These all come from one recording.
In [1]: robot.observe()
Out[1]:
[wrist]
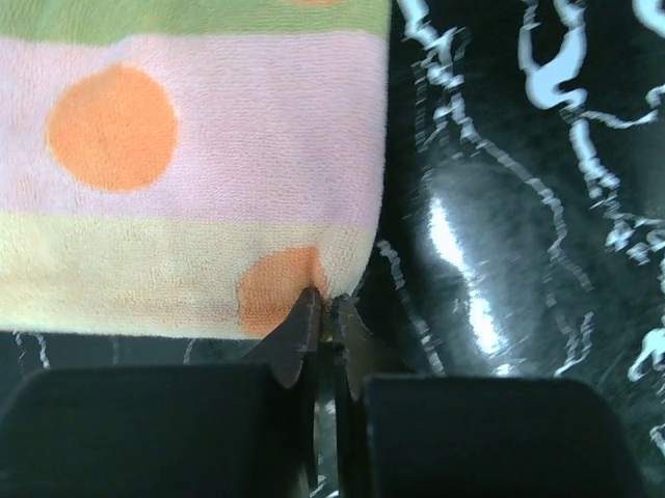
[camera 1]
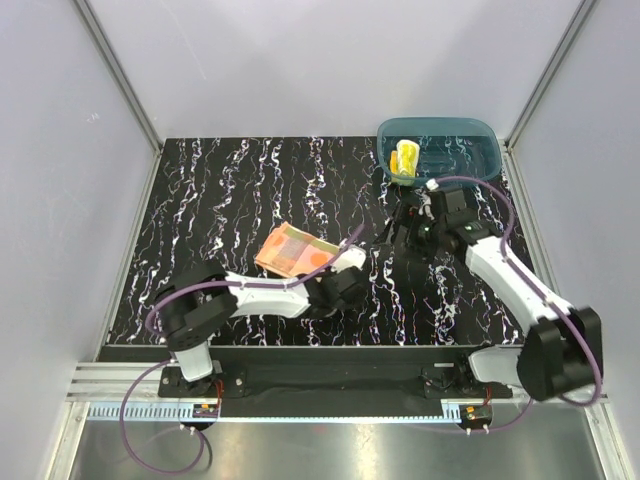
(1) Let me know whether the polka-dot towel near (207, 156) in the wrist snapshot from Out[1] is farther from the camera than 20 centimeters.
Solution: no
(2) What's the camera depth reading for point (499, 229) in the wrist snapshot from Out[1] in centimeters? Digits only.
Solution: 14.4
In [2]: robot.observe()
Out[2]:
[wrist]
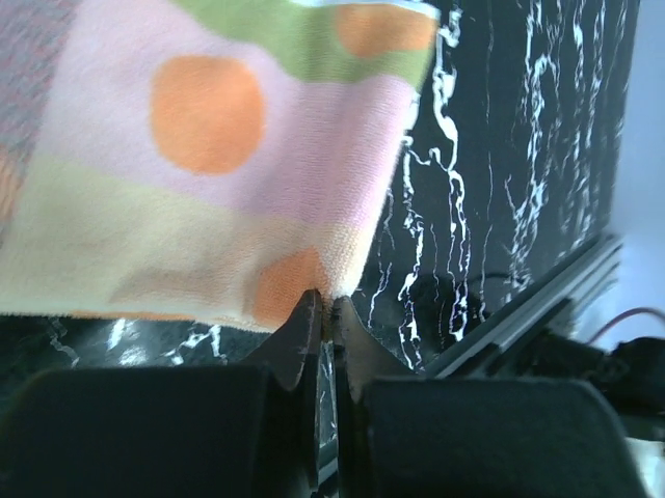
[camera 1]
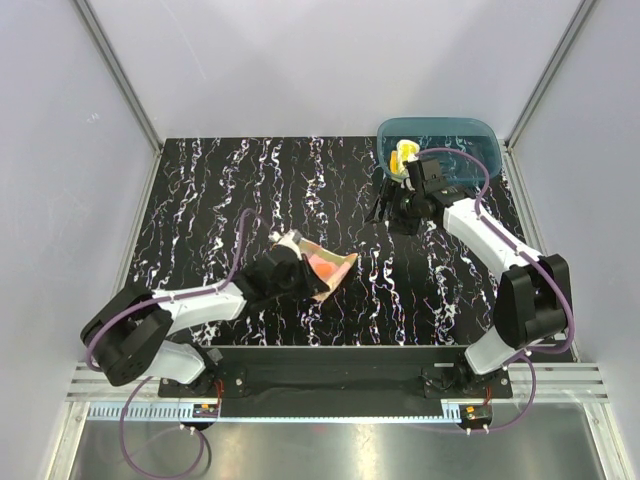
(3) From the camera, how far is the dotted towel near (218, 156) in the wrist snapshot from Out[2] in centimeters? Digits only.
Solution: 15.5
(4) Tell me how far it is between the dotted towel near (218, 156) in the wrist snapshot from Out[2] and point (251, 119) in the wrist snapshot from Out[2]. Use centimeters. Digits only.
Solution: 2.0
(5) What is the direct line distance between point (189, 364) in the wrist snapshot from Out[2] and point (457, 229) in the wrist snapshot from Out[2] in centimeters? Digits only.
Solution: 21.0
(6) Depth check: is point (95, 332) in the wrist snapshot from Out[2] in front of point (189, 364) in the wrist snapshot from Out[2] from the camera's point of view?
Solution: yes
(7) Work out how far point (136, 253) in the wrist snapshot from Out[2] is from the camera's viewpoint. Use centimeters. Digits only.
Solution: 14.6
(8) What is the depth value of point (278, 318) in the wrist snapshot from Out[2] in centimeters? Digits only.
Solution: 14.4
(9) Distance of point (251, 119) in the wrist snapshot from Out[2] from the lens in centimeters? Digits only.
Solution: 15.9
